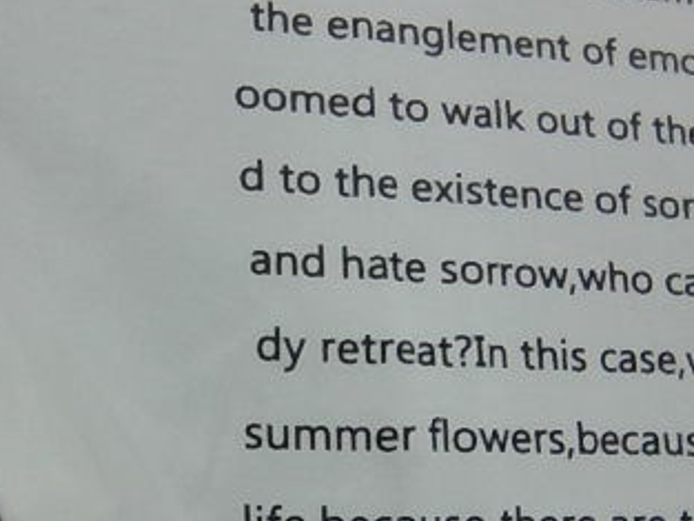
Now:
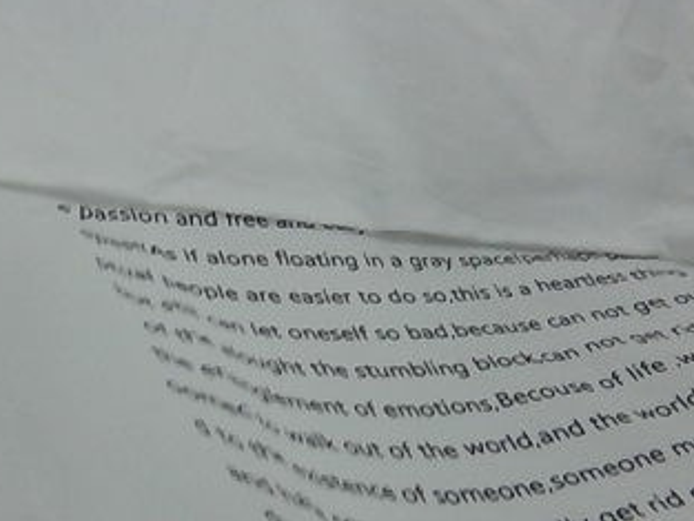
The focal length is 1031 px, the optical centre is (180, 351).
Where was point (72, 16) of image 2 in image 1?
out of view
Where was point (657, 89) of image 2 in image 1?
out of view
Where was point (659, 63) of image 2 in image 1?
out of view
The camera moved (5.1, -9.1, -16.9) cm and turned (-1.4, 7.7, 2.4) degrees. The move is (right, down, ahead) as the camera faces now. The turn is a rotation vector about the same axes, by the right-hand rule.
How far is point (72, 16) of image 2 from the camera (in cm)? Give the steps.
Same point in image 1: out of view, so can't triangulate
Estimated depth ≈ 47.6 cm
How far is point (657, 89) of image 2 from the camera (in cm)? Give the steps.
Same point in image 1: out of view, so can't triangulate
Estimated depth ≈ 58.2 cm
